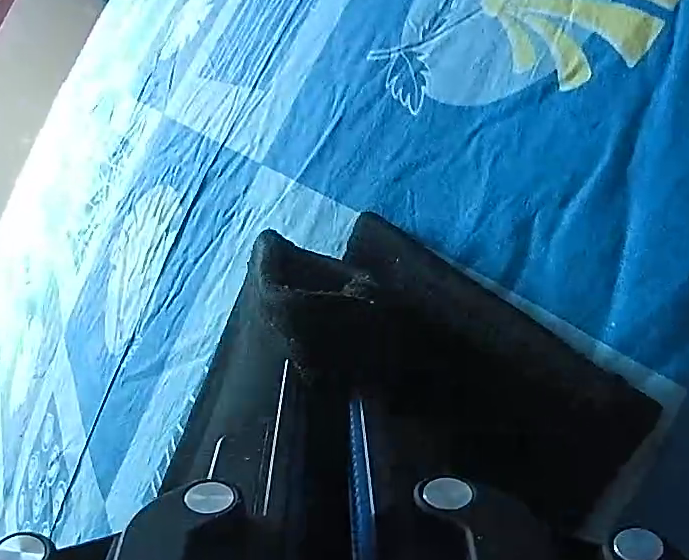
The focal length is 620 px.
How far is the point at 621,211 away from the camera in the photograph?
151mm

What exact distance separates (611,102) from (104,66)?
1042 millimetres

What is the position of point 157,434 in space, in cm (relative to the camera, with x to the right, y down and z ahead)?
(-10.0, 8.5, 31.4)

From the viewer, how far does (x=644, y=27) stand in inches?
6.25

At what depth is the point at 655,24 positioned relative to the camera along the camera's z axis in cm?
15.6

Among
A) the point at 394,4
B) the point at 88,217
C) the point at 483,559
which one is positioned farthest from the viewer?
the point at 88,217

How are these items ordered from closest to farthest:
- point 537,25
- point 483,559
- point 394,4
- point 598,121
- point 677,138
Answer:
point 483,559, point 677,138, point 598,121, point 537,25, point 394,4

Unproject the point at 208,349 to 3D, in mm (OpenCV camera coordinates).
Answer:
(-67, 35, 299)

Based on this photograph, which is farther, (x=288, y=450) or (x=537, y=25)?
(x=537, y=25)

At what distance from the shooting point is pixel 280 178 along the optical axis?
0.302 metres

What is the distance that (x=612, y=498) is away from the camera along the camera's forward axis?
0.129m

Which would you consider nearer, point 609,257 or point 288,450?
point 288,450

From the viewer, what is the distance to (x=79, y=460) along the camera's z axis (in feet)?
1.313

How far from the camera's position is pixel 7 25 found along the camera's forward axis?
2.600 meters

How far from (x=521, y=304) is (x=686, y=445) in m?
0.064

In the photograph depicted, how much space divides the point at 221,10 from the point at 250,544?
53.4 centimetres

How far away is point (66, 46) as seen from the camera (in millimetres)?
2783

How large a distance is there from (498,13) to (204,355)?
0.209 metres

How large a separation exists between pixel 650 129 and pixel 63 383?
493mm

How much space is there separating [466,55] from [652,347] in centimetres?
13.8

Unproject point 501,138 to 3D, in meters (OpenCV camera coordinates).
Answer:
(0.052, -0.046, 0.195)

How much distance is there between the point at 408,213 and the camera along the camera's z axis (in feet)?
0.720

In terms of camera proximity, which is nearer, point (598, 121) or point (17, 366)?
point (598, 121)
